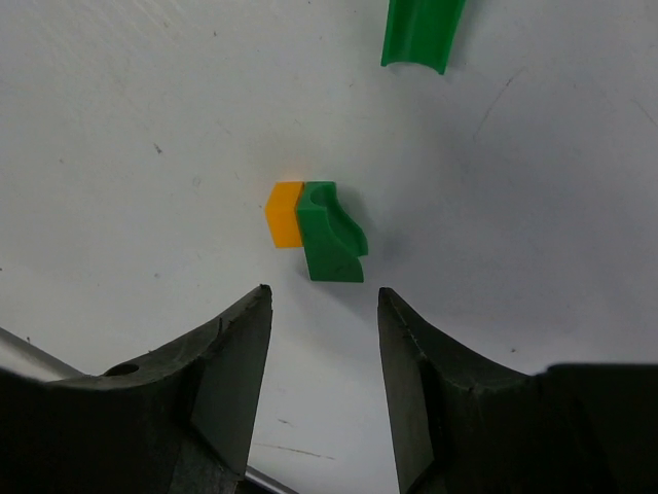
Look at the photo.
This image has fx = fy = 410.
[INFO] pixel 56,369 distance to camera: 26.5 centimeters
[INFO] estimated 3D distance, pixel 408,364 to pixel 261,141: 8.2 centimeters
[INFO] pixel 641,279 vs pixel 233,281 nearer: pixel 641,279
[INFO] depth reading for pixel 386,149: 12.1 centimeters
